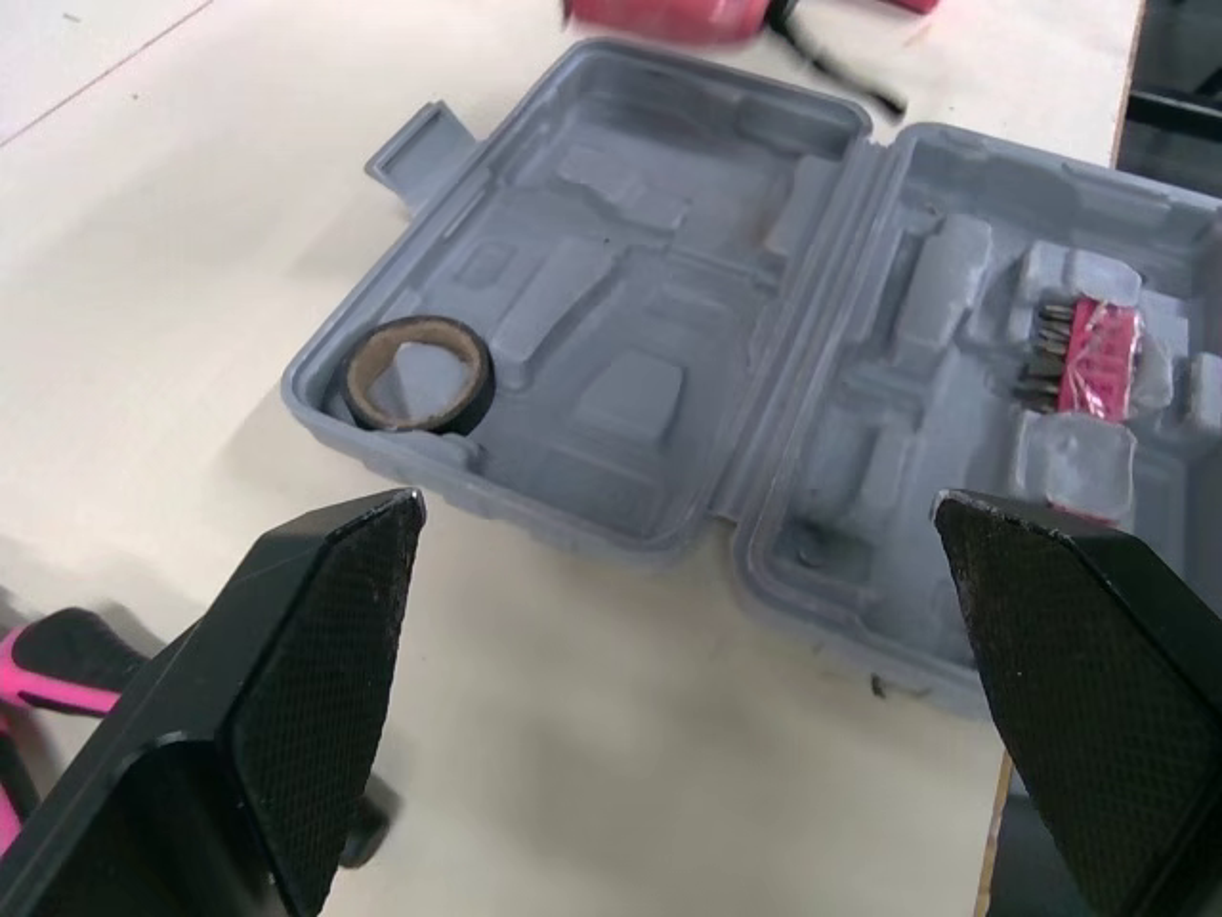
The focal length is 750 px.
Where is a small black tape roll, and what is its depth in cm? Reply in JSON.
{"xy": [371, 358], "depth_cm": 22.0}
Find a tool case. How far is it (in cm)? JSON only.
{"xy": [753, 316], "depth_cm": 23.6}
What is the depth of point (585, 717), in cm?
17.2
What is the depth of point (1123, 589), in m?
0.067
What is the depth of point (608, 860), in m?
0.157
